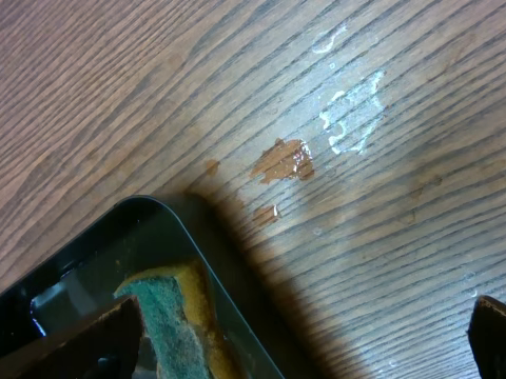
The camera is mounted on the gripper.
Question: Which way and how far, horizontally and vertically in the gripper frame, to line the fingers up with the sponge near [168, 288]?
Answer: Left: 0.077 meters, down: 0.060 meters

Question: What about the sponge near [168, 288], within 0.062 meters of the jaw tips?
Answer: No

